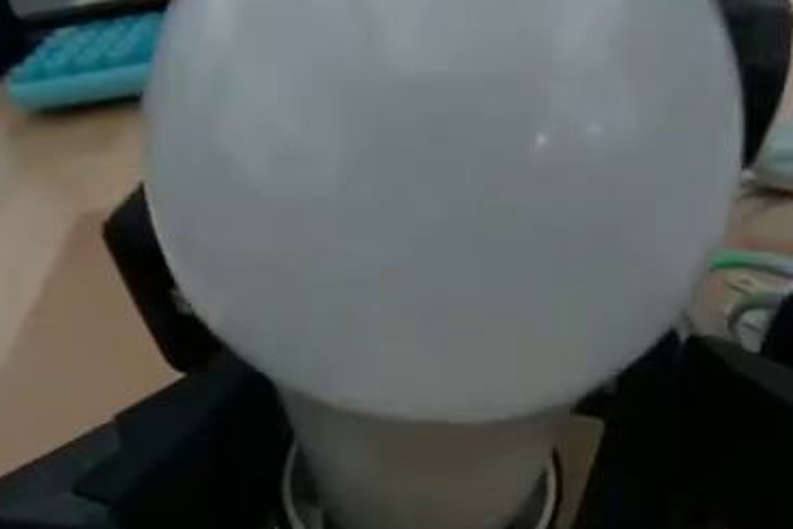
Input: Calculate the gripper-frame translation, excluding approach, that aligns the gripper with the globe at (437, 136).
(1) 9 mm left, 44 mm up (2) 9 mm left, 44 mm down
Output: 1
